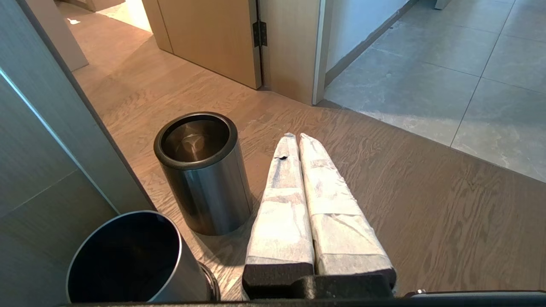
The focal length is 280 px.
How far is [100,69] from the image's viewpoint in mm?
1497

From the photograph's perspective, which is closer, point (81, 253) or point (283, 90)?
point (81, 253)

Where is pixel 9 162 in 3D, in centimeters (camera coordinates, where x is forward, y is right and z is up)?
(41.9, -40.4, -0.5)

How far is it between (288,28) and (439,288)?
987 millimetres

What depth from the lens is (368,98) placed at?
126.6cm

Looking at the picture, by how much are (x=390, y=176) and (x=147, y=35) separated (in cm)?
172.6

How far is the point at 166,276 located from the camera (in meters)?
0.700

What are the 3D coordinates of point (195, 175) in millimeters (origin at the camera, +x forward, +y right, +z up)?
(641, -180, -38)

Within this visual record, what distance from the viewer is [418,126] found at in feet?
3.695

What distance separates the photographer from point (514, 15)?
6.103ft

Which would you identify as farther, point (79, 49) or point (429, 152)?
point (79, 49)

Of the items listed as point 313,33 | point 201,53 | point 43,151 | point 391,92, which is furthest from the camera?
point 201,53

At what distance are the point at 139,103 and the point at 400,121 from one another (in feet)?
3.856

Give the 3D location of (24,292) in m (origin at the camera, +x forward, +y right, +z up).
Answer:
(0.520, -0.471, -0.252)

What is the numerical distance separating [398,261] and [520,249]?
0.351 metres

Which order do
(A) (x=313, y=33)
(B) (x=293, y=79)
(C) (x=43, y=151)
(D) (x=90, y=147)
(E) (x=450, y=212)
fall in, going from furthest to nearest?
(B) (x=293, y=79) > (A) (x=313, y=33) > (E) (x=450, y=212) > (D) (x=90, y=147) > (C) (x=43, y=151)

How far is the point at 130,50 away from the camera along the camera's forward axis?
64.81 inches

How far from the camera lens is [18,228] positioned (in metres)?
0.465

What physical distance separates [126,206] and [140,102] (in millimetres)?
827

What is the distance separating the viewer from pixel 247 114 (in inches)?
47.53

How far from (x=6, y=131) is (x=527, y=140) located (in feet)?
5.009

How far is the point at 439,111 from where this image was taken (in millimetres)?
1185

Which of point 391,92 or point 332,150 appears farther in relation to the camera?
point 391,92
